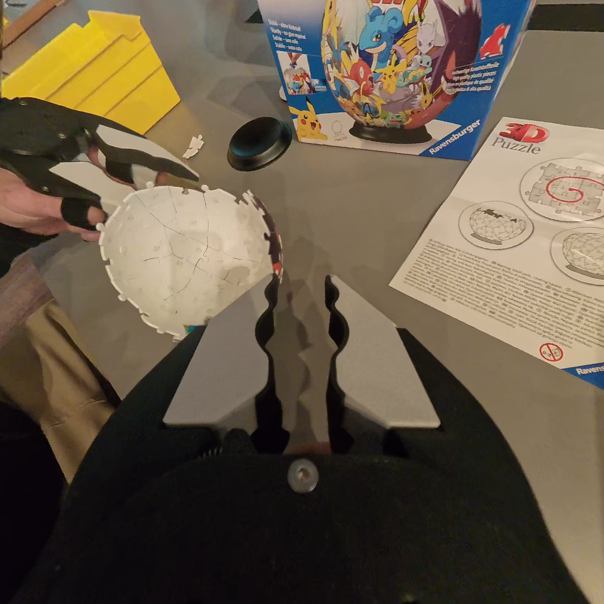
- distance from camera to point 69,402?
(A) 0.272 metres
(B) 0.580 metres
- A
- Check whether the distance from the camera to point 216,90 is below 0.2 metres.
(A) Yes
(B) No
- B
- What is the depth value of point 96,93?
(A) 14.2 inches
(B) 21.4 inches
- A
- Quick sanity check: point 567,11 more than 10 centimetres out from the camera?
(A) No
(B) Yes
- B
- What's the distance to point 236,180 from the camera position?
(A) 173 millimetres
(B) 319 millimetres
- B
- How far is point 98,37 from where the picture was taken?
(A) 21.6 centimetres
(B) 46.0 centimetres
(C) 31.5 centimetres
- B
